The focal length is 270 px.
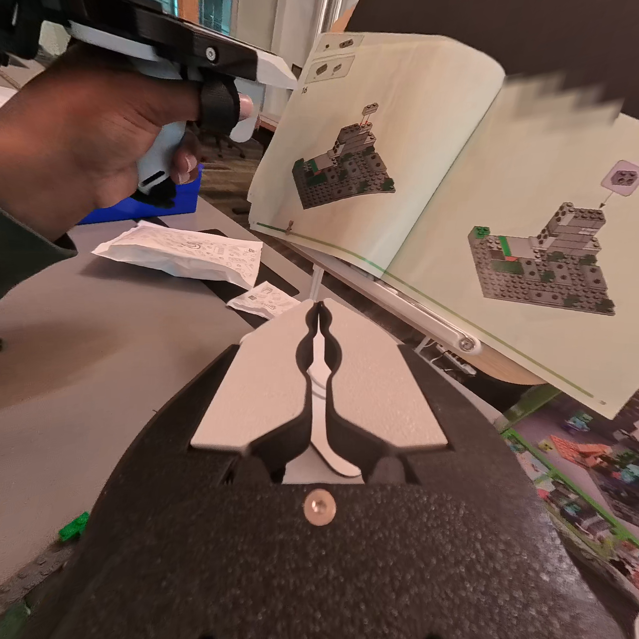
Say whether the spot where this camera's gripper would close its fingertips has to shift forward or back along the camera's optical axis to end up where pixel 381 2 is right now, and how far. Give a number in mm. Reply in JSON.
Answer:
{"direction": "forward", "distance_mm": 92}

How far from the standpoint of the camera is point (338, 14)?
3.637 meters

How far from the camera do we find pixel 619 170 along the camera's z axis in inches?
7.26

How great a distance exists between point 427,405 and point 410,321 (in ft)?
0.591

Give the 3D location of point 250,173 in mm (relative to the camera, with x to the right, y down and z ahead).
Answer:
(-877, -1859, 3406)

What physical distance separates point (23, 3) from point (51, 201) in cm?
8.6

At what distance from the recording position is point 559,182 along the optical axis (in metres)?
0.196

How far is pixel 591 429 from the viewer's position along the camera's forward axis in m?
0.269

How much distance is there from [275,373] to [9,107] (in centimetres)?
20.7

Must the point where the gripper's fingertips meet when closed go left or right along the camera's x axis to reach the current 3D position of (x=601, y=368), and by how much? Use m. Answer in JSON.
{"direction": "right", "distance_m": 0.204}

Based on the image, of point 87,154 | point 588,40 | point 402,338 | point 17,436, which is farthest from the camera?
point 402,338

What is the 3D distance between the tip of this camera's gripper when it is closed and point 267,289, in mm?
341

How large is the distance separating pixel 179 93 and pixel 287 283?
35.8 centimetres

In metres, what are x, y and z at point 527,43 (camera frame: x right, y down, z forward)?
(0.154, -0.204, 0.198)

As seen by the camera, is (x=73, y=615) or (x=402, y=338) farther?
(x=402, y=338)

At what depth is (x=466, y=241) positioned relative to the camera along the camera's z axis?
21.9cm

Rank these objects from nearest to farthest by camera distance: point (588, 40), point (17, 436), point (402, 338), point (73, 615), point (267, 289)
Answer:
point (73, 615) < point (588, 40) < point (17, 436) < point (267, 289) < point (402, 338)

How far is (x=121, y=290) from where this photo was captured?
1.228 ft

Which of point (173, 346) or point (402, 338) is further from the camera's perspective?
point (402, 338)

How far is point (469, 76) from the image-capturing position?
0.646ft

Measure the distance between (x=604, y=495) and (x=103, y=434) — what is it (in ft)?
1.602

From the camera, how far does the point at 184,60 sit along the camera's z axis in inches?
5.84

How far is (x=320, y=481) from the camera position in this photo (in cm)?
27.7

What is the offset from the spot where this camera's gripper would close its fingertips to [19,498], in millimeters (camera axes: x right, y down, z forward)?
(-220, 140, 53)

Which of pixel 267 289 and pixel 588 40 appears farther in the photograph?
pixel 267 289

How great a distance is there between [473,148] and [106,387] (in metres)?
0.401

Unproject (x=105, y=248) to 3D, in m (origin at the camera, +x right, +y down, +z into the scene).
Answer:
(-0.297, -0.099, 0.373)
